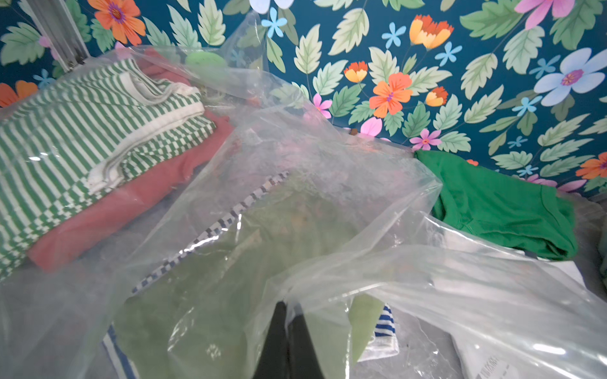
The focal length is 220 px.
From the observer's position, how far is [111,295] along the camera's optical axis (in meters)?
0.20

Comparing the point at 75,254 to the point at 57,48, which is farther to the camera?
the point at 57,48

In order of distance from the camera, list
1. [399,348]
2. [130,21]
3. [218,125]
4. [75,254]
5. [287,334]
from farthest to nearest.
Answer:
[130,21], [218,125], [399,348], [75,254], [287,334]

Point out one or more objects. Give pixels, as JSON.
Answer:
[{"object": "vacuum bag", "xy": [326, 162]}]

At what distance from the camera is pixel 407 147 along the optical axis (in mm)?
490

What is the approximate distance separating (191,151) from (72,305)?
0.615 feet

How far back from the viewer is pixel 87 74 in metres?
0.24

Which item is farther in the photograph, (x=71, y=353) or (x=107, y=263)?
(x=107, y=263)

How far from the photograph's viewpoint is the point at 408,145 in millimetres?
492

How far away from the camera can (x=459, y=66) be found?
14.34 inches

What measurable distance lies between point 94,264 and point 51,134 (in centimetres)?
14.1

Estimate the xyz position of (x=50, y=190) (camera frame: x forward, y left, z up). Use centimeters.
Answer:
(19.5, 24.5, 0.0)

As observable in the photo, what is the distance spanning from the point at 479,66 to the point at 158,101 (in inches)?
19.40

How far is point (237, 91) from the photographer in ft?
1.32

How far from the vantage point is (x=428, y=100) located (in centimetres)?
41.2

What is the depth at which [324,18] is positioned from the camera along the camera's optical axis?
33.2cm

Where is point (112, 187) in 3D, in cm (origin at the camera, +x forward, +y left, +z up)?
(21.7, 20.3, 0.2)

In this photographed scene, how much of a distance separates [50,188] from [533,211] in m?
0.71
